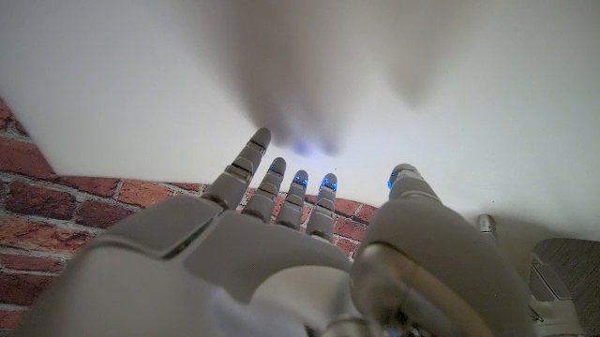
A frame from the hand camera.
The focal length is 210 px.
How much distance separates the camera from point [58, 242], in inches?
About 16.6 in.
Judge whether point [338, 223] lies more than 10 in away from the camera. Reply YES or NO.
YES.
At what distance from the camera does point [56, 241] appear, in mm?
About 418 mm.
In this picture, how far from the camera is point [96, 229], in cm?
About 43.2 cm.
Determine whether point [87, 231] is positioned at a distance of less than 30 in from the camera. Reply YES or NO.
YES.
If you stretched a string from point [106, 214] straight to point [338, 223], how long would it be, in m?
About 0.562 m.
